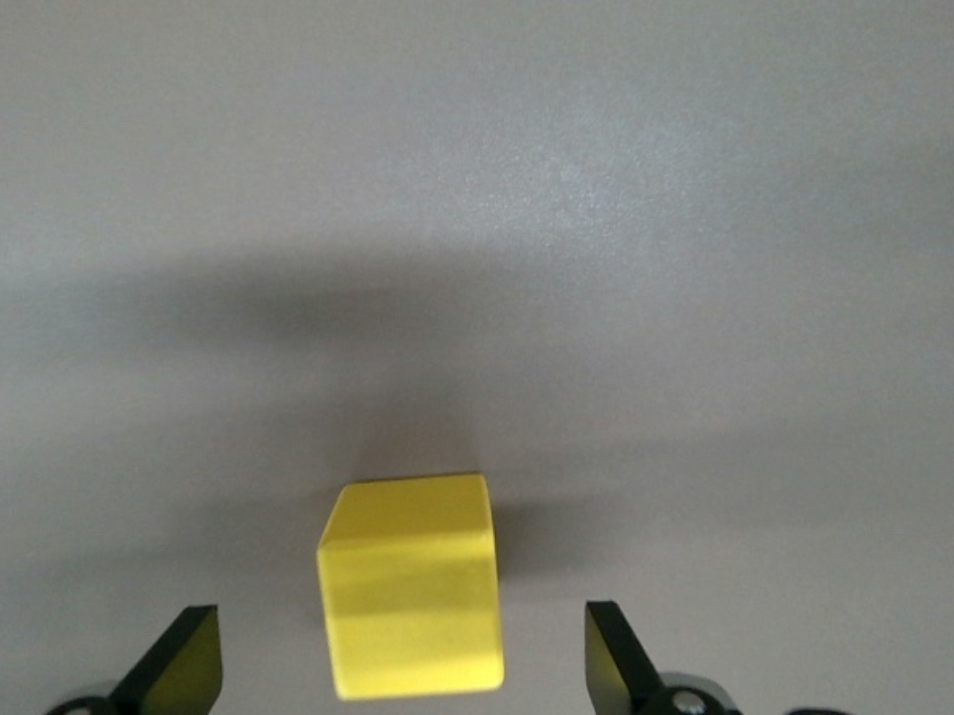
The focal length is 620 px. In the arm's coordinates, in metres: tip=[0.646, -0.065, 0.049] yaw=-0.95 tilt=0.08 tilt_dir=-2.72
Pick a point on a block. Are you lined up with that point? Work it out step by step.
Block: pixel (405, 547)
Spot straight below the gripper: (405, 597)
Error right in the picture ~ 0.000 m
Error up in the picture ~ 0.015 m
Picture right, in the arm's axes = (cos(yaw), sin(yaw)) = (cos(-0.95), sin(-0.95)) = (0.582, -0.813)
Picture up, in the arm's axes = (-sin(yaw), cos(yaw)) = (0.813, 0.582)
Move = error right * picture right + error up * picture up = 0.000 * (0.582, -0.813) + 0.015 * (0.813, 0.582) = (0.012, 0.009) m
Target = tip + move = (0.646, -0.065) + (0.012, 0.009) = (0.658, -0.056) m
Length of the move = sqrt(0.012**2 + 0.009**2) = 0.015 m
Lined up (within 0.02 m)? 0.015 < 0.02, so yes
